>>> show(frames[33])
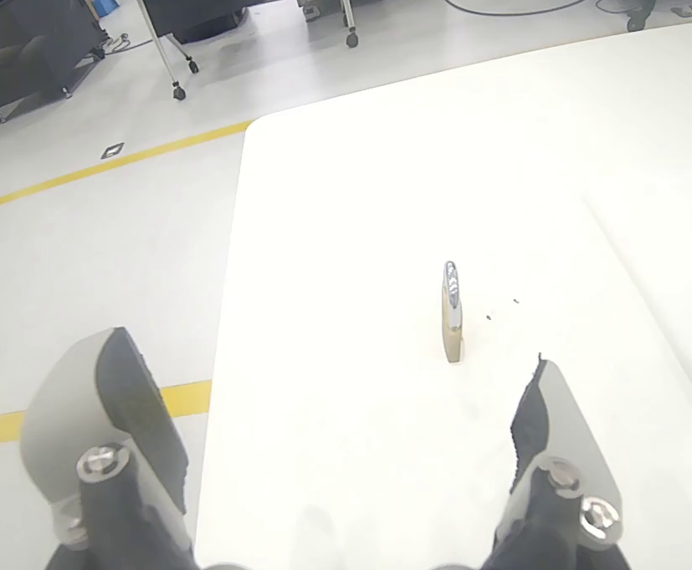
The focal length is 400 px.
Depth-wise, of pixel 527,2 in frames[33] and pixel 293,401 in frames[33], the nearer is pixel 293,401 in frames[33].
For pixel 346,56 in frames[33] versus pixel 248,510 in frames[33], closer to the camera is pixel 248,510 in frames[33].
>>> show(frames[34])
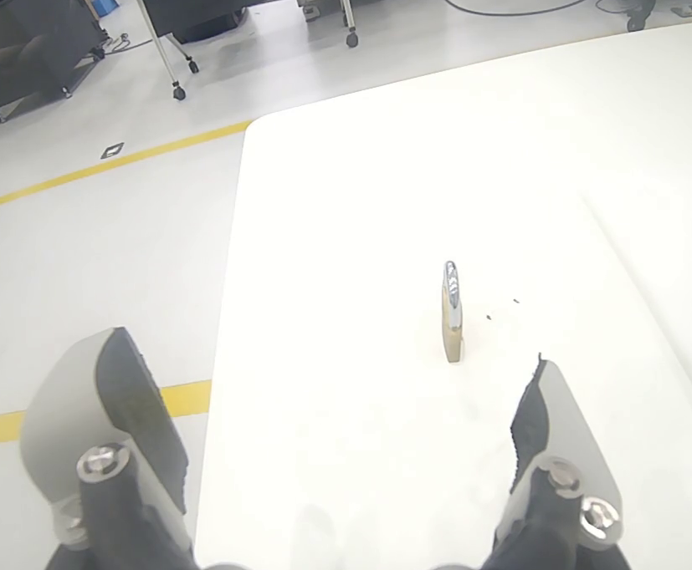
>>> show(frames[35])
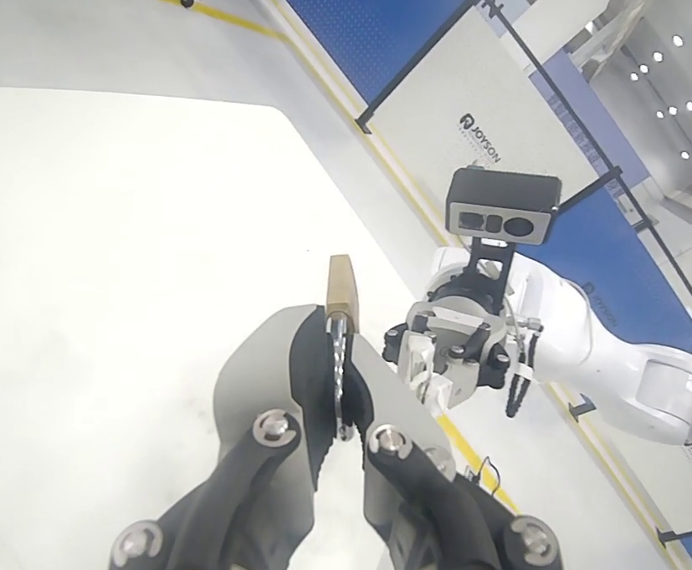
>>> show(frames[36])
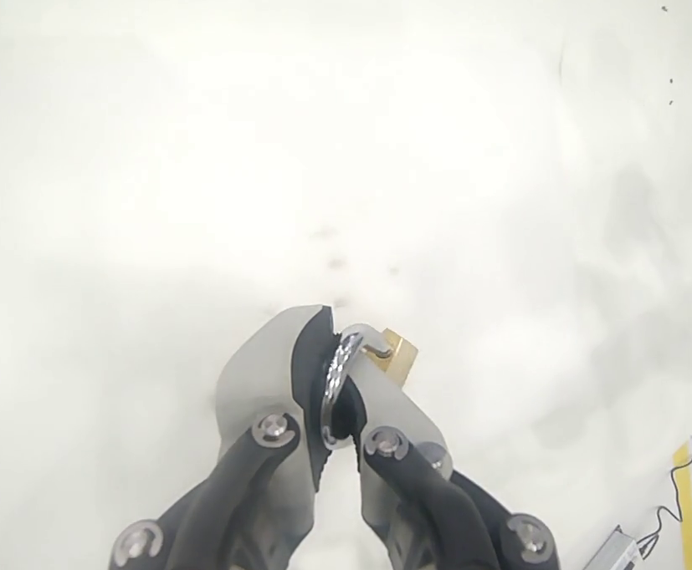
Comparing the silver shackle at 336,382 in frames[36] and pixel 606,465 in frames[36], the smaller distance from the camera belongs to the silver shackle at 336,382 in frames[36].
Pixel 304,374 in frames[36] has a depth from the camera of 10 cm.
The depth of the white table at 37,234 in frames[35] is 32 cm.
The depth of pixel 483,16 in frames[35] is 271 cm.
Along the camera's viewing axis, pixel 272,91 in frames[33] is 241 cm out.
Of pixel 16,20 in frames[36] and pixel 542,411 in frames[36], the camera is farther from pixel 542,411 in frames[36].
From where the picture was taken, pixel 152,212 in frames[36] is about 15 cm away.
